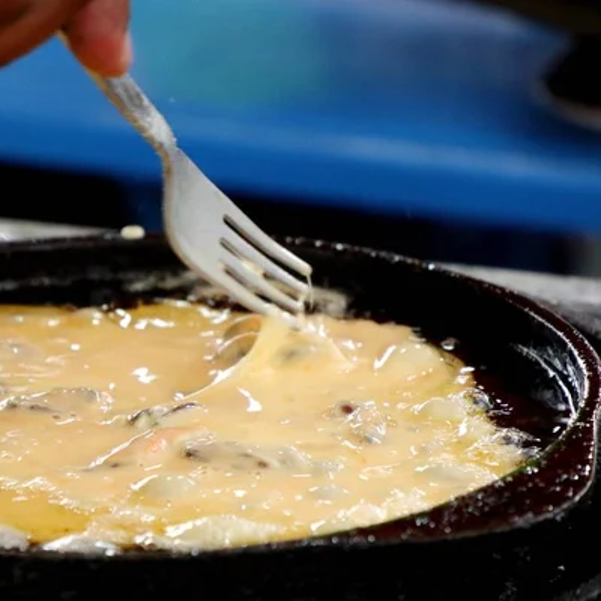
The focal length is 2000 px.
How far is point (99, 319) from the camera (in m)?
0.789
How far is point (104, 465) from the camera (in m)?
0.636
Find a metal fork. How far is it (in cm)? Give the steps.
Location: (212, 220)
Edges: (89, 72), (287, 313)
Size in the image = sqrt((287 - 89)**2 + (313 - 72)**2) = 312 px
Real size ~ 11.4 cm
Distance = focal length * real size / size in the image = 2000 * 11.4 / 312 = 73.1 cm
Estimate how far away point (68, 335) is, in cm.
77.0
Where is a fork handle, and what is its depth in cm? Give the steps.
Location: (135, 108)
Edges: (62, 32), (175, 149)
Size in the image = sqrt((175 - 62)**2 + (149 - 32)**2) = 163 px
Real size ~ 5.6 cm
Distance = focal length * real size / size in the image = 2000 * 5.6 / 163 = 68.7 cm
